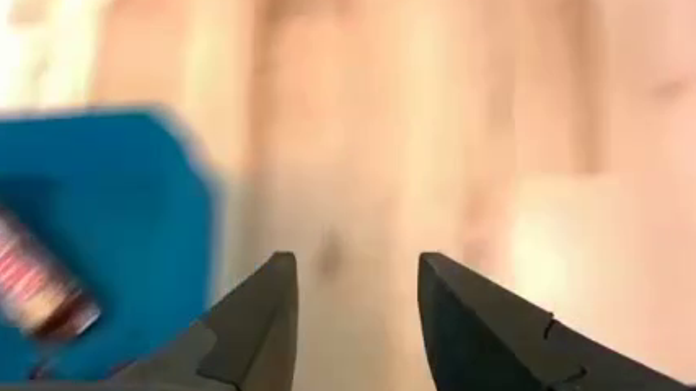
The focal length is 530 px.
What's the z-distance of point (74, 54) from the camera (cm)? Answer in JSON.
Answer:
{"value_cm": 31}
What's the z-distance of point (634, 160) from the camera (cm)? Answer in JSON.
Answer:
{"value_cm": 25}
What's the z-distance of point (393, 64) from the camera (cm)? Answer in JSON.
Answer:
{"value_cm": 28}
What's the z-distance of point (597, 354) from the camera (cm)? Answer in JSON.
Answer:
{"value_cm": 7}
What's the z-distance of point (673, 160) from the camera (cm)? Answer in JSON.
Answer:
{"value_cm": 25}
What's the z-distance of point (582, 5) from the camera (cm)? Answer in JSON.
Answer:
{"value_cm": 27}
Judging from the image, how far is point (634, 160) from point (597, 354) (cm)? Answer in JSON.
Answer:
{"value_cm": 21}
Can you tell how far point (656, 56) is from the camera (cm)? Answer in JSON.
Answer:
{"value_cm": 26}
